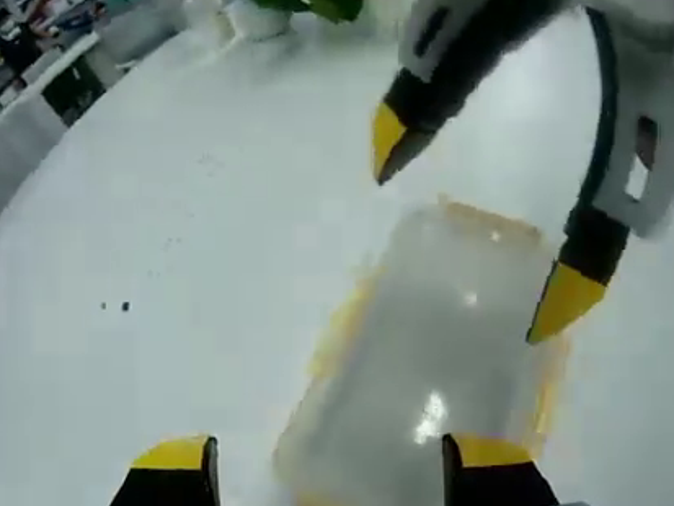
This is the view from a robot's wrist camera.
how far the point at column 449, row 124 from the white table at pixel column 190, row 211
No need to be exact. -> About 288 mm
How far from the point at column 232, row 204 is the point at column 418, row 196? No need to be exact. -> About 176 mm
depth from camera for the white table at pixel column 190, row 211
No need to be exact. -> About 334 mm
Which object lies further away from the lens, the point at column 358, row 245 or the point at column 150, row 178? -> The point at column 150, row 178
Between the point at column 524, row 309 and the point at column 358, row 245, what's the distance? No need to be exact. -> About 138 mm
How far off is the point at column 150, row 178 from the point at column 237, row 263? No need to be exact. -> About 207 mm
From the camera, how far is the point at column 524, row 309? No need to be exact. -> About 221 mm
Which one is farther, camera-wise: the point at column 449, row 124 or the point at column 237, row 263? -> The point at column 449, row 124
